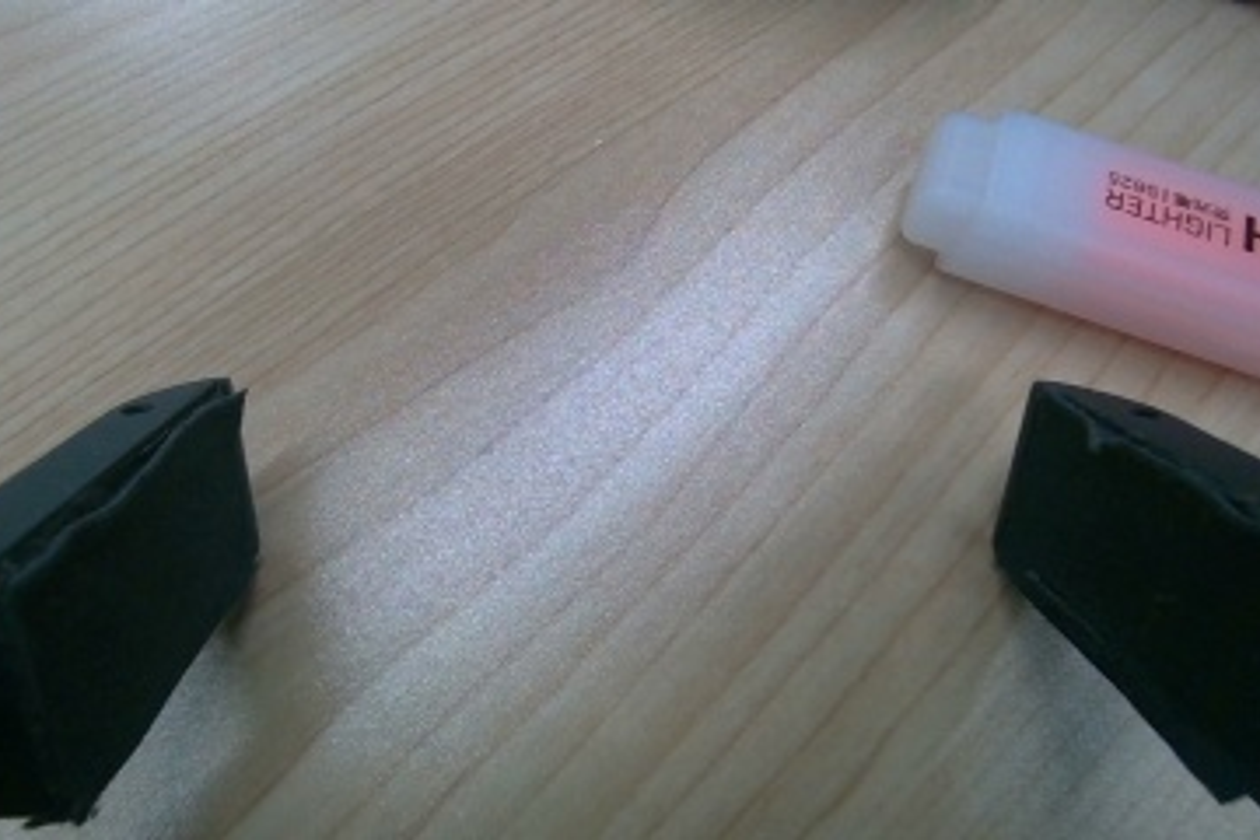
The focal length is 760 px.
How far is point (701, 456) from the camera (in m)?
0.101
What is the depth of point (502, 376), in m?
0.105
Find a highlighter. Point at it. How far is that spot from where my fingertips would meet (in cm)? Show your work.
Where the fingertips would meet: at (645, 433), depth ≈ 11.2 cm
Highlighter: at (1121, 236), depth ≈ 9.9 cm
Forward = object depth − fingertip depth = 9.9 − 11.2 = -1.3 cm
Right of the fingertips ≈ 6.1 cm
Down from the fingertips ≈ -2.6 cm
Total distance = √(forward² + right² + down²) = √((-1.3)² + 6.1² + (-2.6)²) = 6.8 cm
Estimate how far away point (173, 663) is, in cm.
7.0
